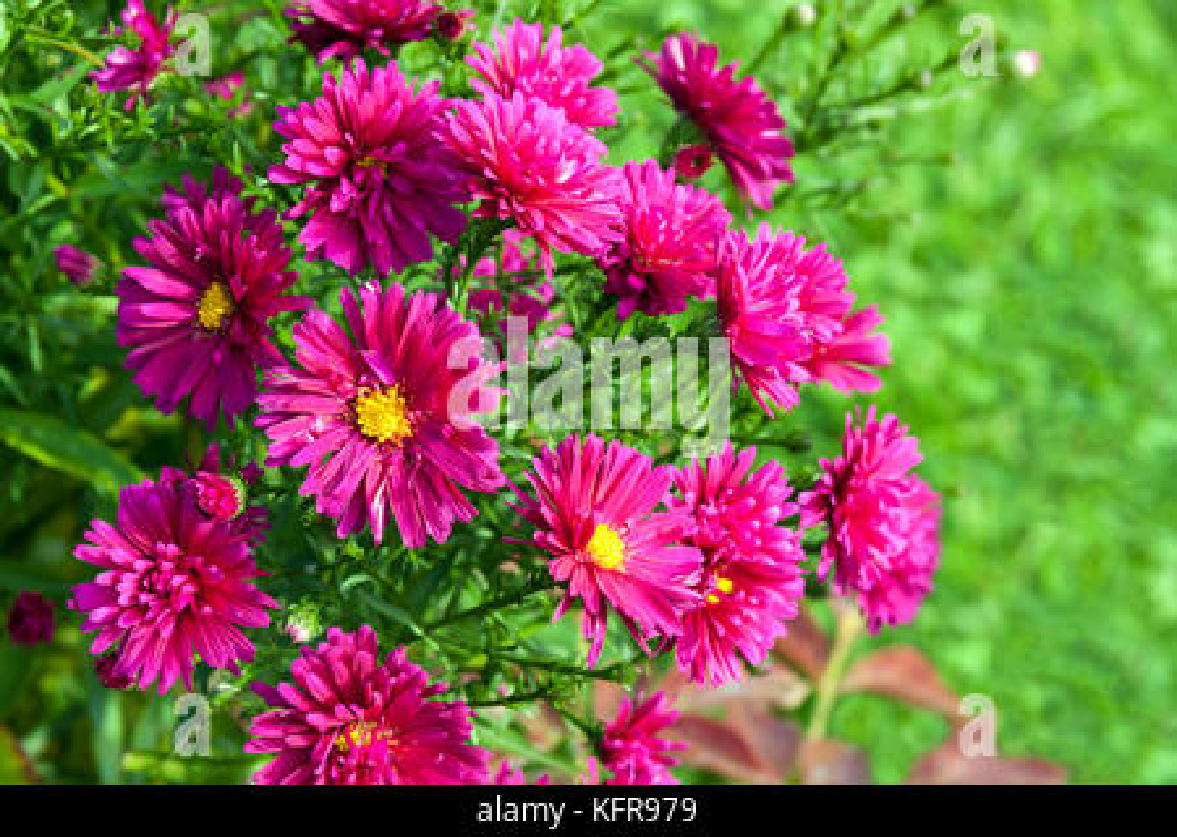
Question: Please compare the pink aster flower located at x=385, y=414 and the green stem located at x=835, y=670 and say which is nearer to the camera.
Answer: The pink aster flower

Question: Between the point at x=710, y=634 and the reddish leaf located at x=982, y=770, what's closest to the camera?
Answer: The point at x=710, y=634

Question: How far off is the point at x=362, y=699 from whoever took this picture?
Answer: 10.9 inches

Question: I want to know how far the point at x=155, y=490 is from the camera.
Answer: 10.9 inches

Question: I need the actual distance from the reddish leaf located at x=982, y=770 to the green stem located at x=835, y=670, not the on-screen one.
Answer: 1.5 inches

